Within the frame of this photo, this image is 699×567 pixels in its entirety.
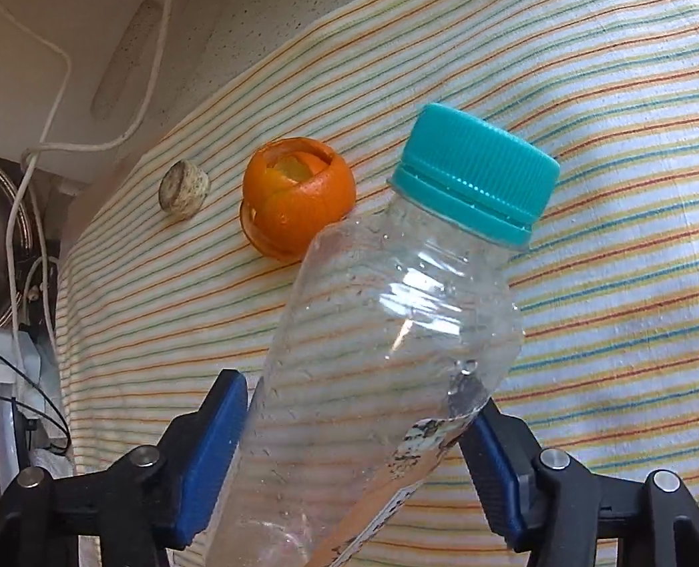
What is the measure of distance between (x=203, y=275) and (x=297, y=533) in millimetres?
167

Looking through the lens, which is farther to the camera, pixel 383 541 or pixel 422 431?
pixel 383 541

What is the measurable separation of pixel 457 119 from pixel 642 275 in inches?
3.15

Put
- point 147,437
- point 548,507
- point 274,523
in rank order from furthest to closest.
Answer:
point 147,437
point 274,523
point 548,507

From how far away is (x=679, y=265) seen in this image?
0.310 feet

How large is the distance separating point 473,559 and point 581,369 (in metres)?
0.08

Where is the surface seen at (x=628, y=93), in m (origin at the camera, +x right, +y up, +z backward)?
(0.096, 0.064, -0.106)

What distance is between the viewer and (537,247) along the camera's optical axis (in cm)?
12.3

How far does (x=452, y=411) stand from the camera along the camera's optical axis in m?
0.08

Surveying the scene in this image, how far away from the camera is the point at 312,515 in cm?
9.3

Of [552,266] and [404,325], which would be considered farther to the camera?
[552,266]

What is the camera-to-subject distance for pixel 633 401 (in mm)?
99

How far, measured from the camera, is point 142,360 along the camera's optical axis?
0.26 m

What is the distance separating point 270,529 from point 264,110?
0.678 ft

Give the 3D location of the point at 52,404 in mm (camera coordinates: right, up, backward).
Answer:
(-321, -135, -348)

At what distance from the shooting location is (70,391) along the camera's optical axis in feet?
1.10

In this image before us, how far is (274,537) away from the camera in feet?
0.32

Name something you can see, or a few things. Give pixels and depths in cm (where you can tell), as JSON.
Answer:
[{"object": "clear plastic bottle", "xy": [380, 339]}, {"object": "orange peel", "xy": [298, 201], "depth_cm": 15.6}]
